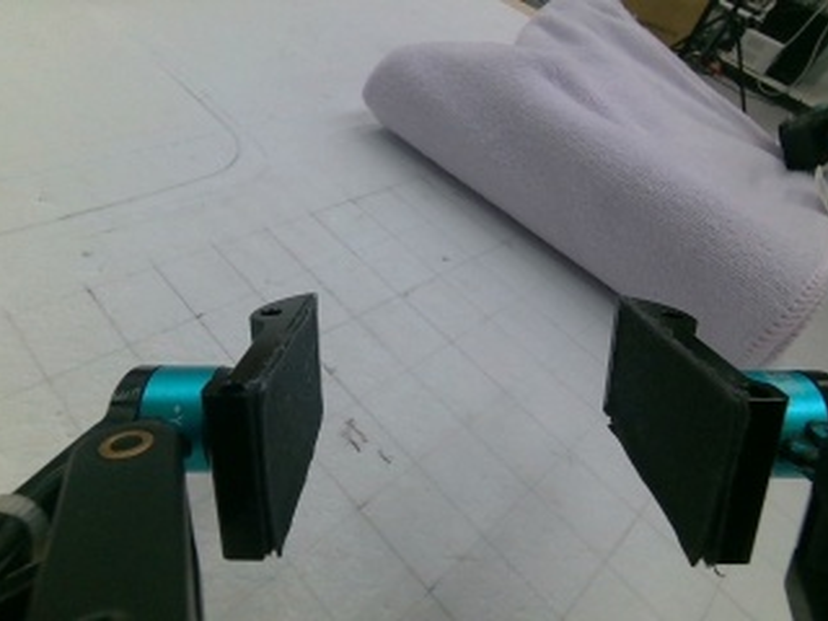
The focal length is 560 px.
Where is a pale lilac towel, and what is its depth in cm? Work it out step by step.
Position in the image: (570, 120)
Edge pixels: (475, 45), (825, 295)
Apparent size = sqrt((825 - 475)^2 + (295 - 45)^2) = 430 px
Real size ≈ 15.6 cm
Distance = focal length * real size / apparent size = 560 * 15.6 / 430 = 20.3 cm
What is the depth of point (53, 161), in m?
0.19
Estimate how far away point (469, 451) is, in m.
0.15
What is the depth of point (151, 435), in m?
0.07
